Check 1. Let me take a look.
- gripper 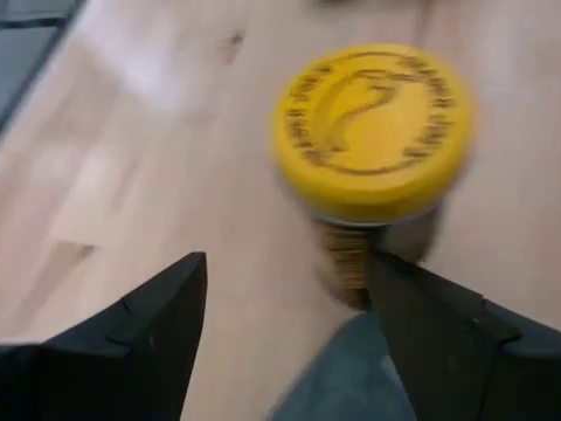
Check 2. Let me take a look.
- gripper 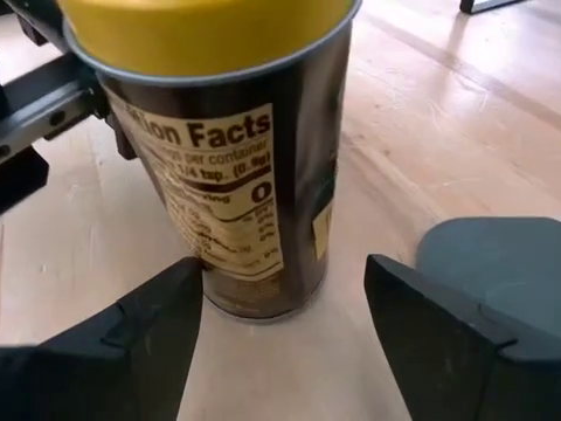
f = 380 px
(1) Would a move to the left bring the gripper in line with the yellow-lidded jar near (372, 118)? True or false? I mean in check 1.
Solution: false
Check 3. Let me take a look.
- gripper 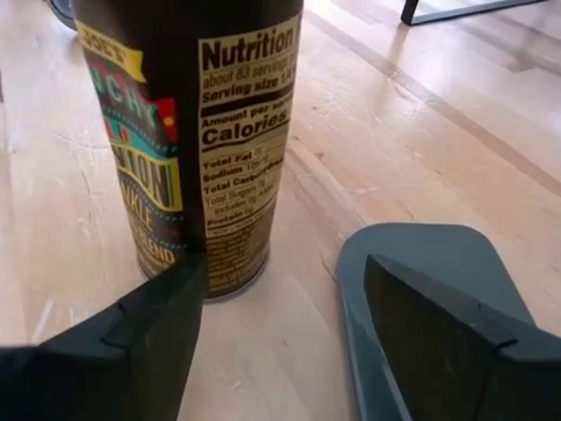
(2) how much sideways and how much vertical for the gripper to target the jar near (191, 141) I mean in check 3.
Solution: 0.9 in left, then 1.6 in up
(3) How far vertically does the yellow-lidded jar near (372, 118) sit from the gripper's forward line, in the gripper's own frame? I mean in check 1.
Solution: 1.8 in up
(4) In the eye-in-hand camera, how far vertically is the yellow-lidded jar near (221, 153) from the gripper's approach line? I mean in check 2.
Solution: 1.6 in up
